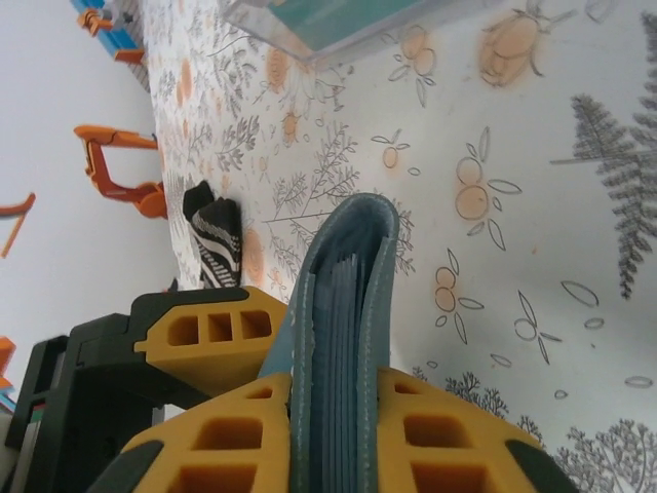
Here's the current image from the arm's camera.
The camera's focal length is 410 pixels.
- The striped sock @ 216,242 to the card holder @ 344,266, how far?
- roughly 297 mm
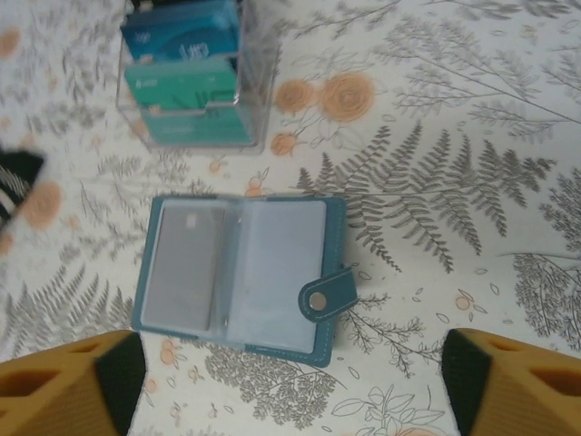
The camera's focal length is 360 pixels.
- The surface at 546,381 to the surface at 544,343, how far?
- roughly 154 mm
